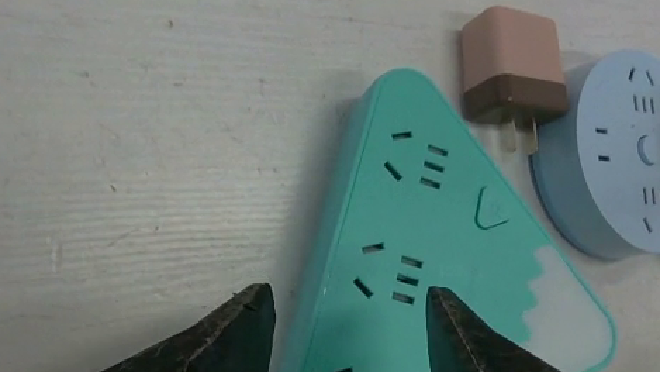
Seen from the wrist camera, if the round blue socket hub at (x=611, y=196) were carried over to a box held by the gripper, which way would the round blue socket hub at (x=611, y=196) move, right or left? left
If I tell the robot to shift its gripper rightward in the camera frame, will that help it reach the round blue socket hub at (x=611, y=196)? yes
